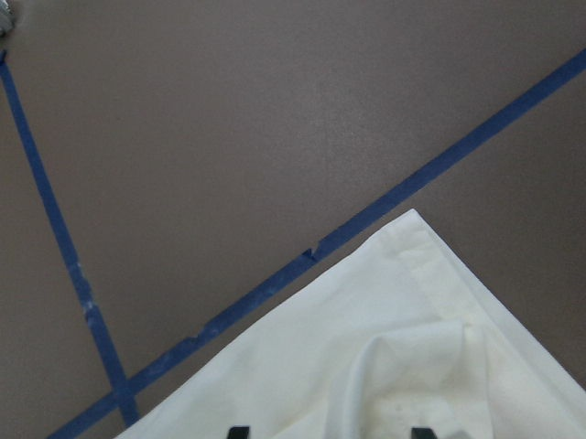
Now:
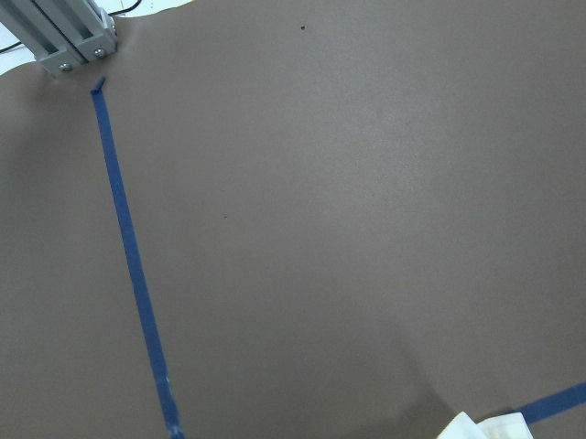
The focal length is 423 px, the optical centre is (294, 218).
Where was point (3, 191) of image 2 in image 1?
out of view
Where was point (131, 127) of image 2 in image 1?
[32, 79]
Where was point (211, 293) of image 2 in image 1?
[112, 181]
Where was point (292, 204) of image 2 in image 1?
[176, 88]
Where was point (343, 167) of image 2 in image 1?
[217, 45]
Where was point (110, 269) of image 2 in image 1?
[21, 193]
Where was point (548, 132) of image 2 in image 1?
out of view
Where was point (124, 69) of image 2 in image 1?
[22, 40]
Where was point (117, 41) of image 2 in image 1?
[13, 18]
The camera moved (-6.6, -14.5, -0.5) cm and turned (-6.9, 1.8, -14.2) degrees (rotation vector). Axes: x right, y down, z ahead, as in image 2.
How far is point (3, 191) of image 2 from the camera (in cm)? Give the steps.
Match in image 1: out of view, so can't triangulate
Depth ≈ 34.9 cm
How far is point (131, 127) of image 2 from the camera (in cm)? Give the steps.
Match in image 1: (32, 79)
Lens distortion: small
Without the rotation = (32, 79) rotated by (6.9, -1.8, 14.2) degrees = (49, -51)
Parallax in y = -51 − 127 = -178 px
Pixels from centre = -51 − 218 = -269 px
Depth = (focal length × move down − pixels from centre × move ahead) / parallax = (423 × (-14.5) − (-269) × (-0.5)) / (-178) = (-6133.5 − 134.5) / (-178) = -6268 / (-178) = 35.2 cm
